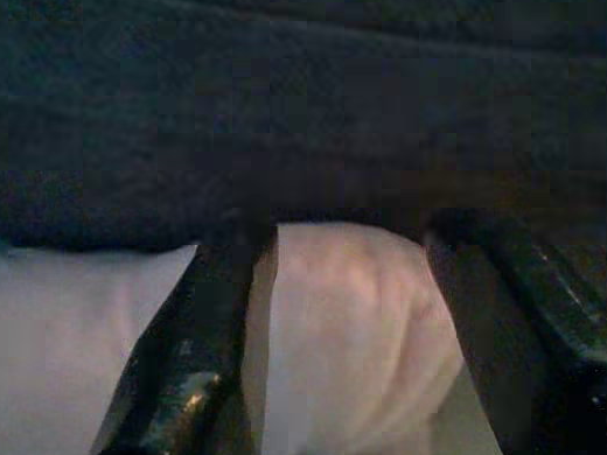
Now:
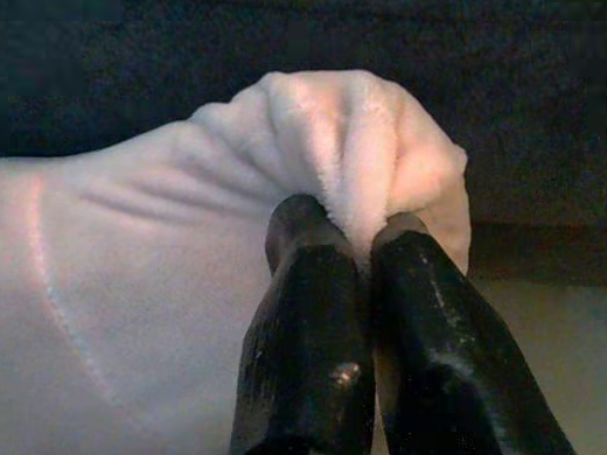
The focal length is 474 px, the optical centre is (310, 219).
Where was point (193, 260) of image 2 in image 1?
hidden
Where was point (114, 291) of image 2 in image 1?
hidden
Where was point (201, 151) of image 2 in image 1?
hidden
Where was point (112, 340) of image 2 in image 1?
hidden
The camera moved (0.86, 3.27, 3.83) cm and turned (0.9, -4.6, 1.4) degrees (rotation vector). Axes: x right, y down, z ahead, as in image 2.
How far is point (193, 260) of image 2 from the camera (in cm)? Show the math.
Match in image 1: hidden, so can't triangulate
Estimated depth ≈ 11.2 cm
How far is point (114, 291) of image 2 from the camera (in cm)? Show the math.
Match in image 1: hidden, so can't triangulate
Estimated depth ≈ 11.3 cm
